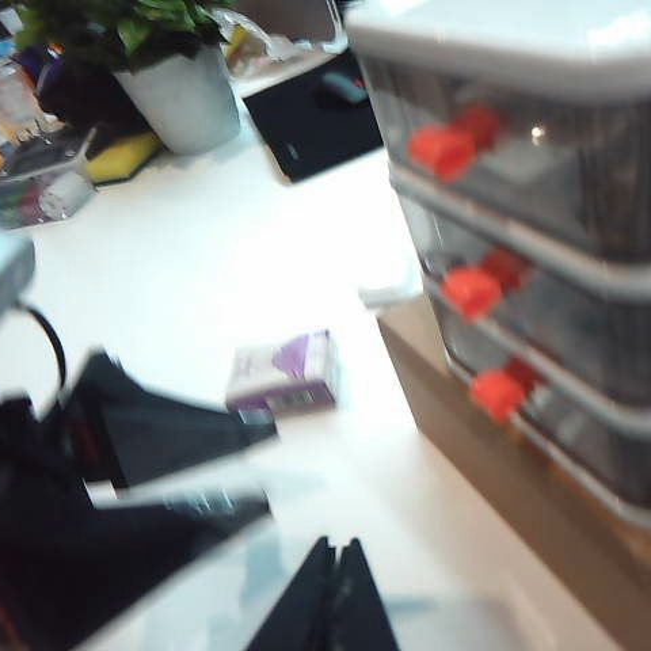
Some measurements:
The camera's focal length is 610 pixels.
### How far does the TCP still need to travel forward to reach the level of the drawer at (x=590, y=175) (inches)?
3.3 in

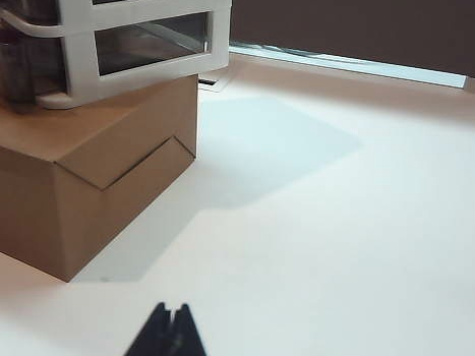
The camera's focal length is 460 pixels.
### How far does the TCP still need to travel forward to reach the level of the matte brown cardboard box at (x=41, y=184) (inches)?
6.0 in

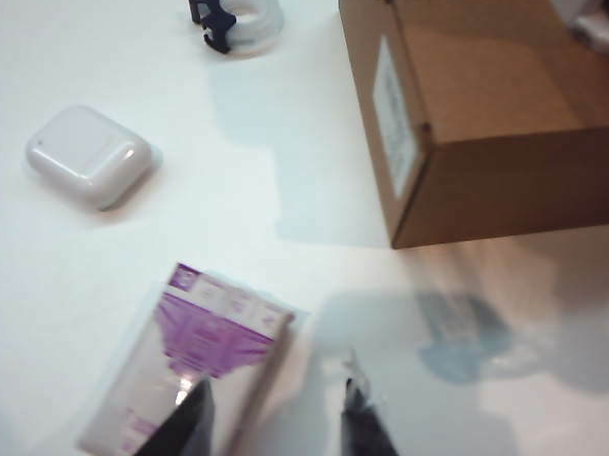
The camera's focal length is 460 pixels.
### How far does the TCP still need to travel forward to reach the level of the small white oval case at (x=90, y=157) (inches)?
5.8 in

